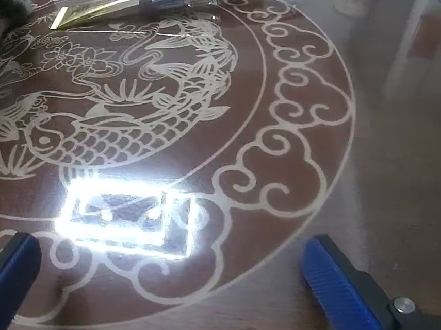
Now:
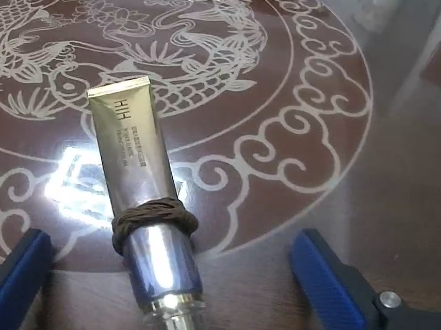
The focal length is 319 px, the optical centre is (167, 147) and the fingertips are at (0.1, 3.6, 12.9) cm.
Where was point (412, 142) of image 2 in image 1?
[402, 139]
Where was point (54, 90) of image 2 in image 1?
[31, 145]
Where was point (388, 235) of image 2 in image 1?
[385, 245]
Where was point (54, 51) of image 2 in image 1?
[27, 104]
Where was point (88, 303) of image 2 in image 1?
out of view
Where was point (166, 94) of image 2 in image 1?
[139, 135]
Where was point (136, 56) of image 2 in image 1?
[107, 99]
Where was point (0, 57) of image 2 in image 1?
out of view
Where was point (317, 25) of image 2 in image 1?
[288, 32]
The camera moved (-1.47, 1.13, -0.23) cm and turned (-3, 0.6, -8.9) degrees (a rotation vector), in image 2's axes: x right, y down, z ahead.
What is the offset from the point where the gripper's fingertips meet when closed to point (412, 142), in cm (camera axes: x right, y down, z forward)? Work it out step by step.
Same point in image 1: (402, 139)
Lens distortion: too large to triangulate
Estimated depth ≈ 14.9 cm
Right of the camera ≈ 14.7 cm
Down from the camera ≈ -0.3 cm
Offset = (right, down, depth) - fingertips = (14.7, -0.3, 14.9) - (0.1, 3.6, 12.9) = (14.6, -3.9, 2.0) cm
Between the fingers? no
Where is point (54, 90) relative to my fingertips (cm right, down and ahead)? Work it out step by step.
Same point in image 1: (31, 145)
Lens distortion: too large to triangulate
Estimated depth ≈ 18.6 cm
Right of the camera ≈ -7.0 cm
Down from the camera ≈ -3.5 cm
Offset = (right, down, depth) - fingertips = (-7.0, -3.5, 18.6) - (0.1, 3.6, 12.9) = (-7.1, -7.1, 5.7) cm
Between the fingers? no
